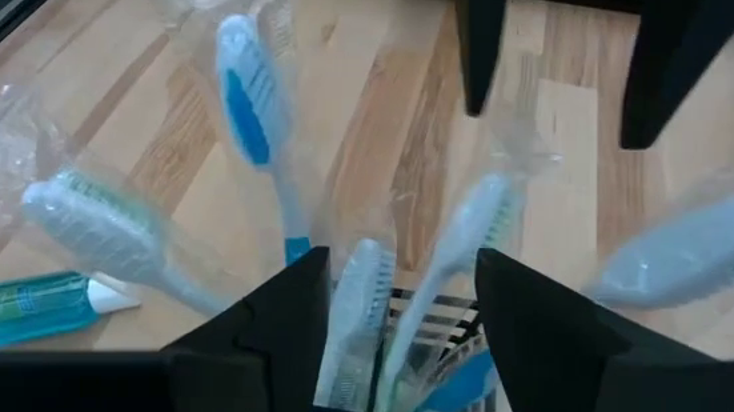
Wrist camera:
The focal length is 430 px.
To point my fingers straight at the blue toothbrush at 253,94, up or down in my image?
Up.
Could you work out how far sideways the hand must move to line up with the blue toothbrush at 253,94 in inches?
1.2 inches left.
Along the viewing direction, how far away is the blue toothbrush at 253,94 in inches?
3.3 inches.
